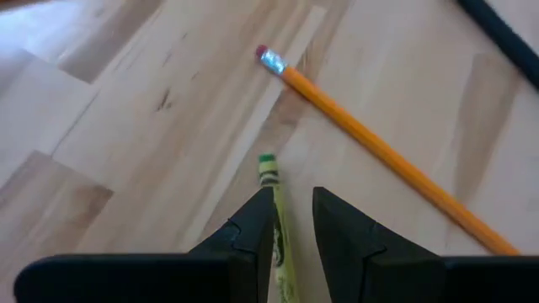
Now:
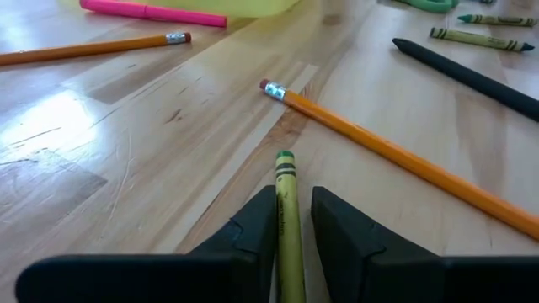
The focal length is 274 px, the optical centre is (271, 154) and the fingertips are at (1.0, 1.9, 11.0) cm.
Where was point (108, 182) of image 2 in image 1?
[114, 192]
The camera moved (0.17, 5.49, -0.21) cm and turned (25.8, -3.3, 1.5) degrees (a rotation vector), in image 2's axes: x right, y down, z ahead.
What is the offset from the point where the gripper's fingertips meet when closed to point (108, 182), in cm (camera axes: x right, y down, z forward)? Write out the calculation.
Same point in image 1: (114, 192)
Lens distortion: small
With the camera's turn undone = (114, 192) rotated by (-25.8, 3.3, -1.5) degrees = (110, 338)
Shift in y = 338 - 182 = 156 px
Pixels from centre = 338 - 154 = 184 px
Depth = (focal length * move down - pixels from centre * move ahead) / shift = (274 * 5.49 - 184 * (-0.21)) / 156 = (1504.26 - (-38.64)) / 156 = 1542.9 / 156 = 9.9 cm
Right of the camera = (x - centre x) * depth / focal length = (108 - 271) * 9.9 / 274 = -5.9 cm
Down from the camera = (y - centre y) * depth / focal length = (182 - 154) * 9.9 / 274 = 1.0 cm
Offset = (right, down, depth) - fingertips = (-5.9, 1.0, 9.9) - (1.0, 1.9, 11.0) = (-6.9, -0.9, -1.1) cm
Would closing now pinch that exact spot? no
